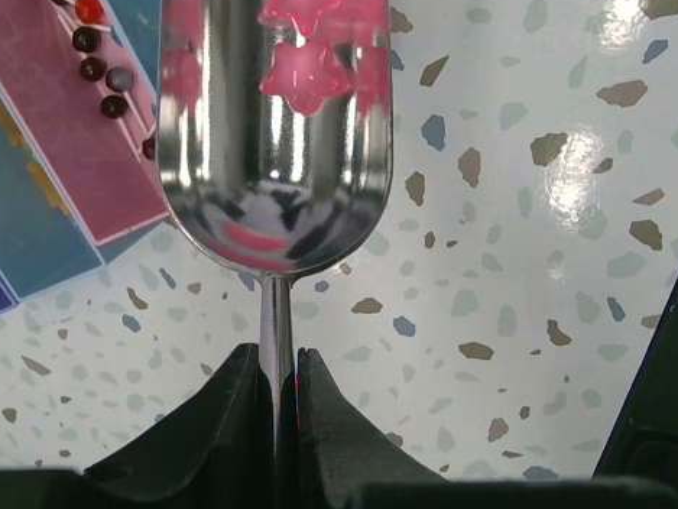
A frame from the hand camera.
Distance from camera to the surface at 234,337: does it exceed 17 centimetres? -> yes
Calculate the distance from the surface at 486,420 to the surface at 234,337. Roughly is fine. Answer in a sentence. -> distance from the surface at 486,420 to the surface at 234,337 is roughly 17 centimetres
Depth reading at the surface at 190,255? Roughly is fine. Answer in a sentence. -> Measured from the camera, the surface at 190,255 is 36 centimetres away.
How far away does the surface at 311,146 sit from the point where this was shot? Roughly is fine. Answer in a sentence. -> Measured from the camera, the surface at 311,146 is 13 centimetres away.
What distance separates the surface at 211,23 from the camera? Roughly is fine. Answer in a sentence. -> The camera is separated from the surface at 211,23 by 12 centimetres.
